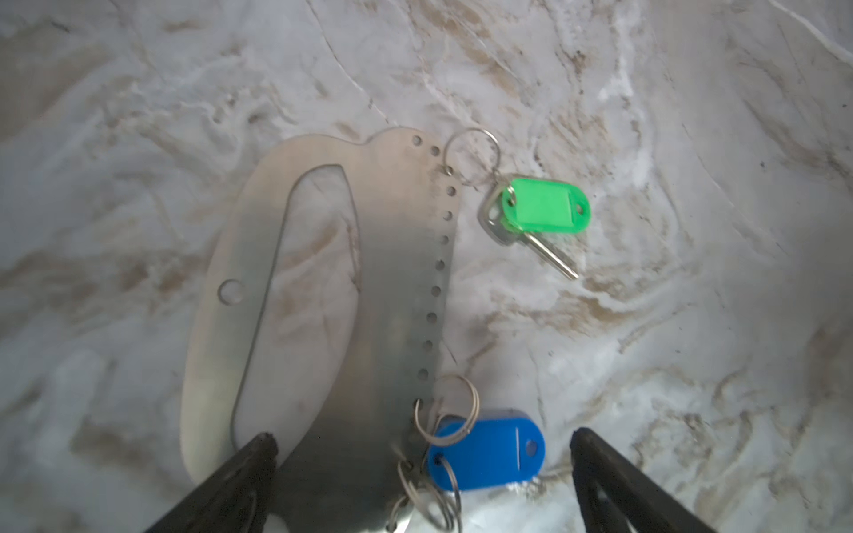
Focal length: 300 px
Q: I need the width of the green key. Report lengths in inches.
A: 1 in
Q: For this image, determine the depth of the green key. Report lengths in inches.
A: 5 in
